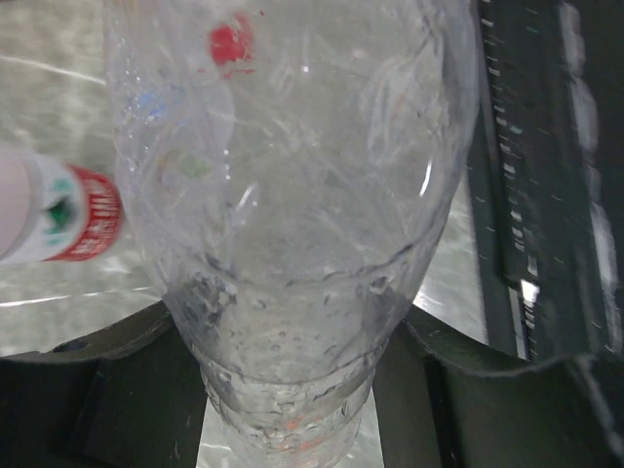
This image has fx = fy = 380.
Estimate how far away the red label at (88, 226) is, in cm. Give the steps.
Physical span ≈ 5.8 cm
Edges: (82, 261), (99, 174)
Span in pixels = sqrt((99 - 82)^2 + (261 - 174)^2) = 89 px
Depth = focal length * physical span / span in pixels = 380 * 5.8 / 89 = 24.8 cm
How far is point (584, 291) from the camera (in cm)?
29.8
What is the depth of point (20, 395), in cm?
4.5
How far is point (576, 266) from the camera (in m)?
0.299
